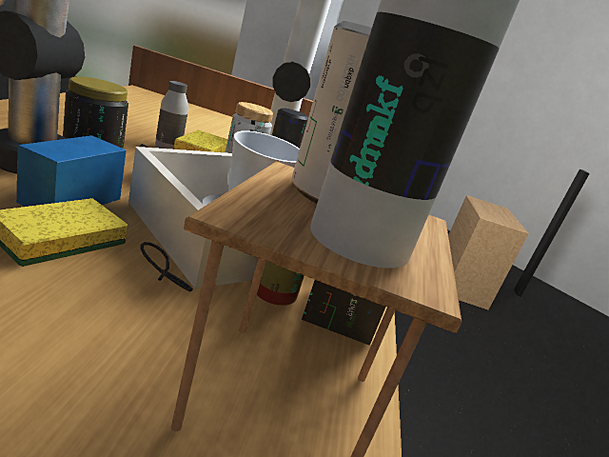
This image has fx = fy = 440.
Operator: Kindly provide the distance between the sponge at [58, 230] and the bottle at [172, 115]. A rough figure will do.
Robot: 400 mm
Operator: The bottle at [172, 115] closer than 400 mm to the lens? (Y/N)
Robot: N
Operator: Checking: how far is the surface at [186, 208] from my camera right now? A rough figure will do.
Robot: 446 mm
Operator: Let me know the depth of the sponge at [58, 230]. A rough figure will do.
Robot: 422 mm
